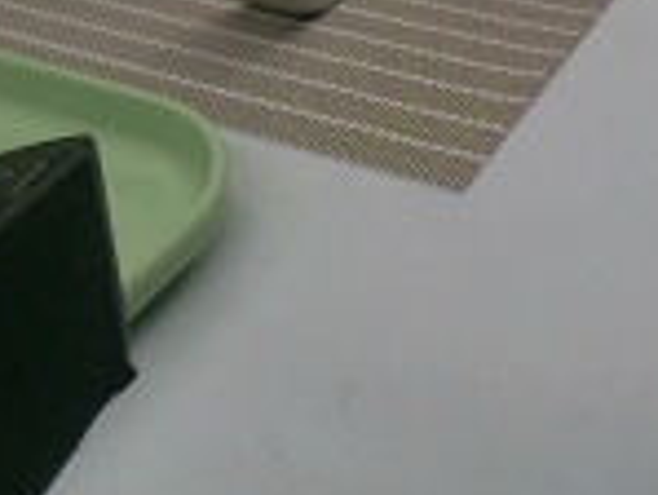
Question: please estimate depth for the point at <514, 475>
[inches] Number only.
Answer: 6.1

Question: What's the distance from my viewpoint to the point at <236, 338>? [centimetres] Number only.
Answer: 18.7

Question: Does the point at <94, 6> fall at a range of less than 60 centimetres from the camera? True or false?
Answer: true

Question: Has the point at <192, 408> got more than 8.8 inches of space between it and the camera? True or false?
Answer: false

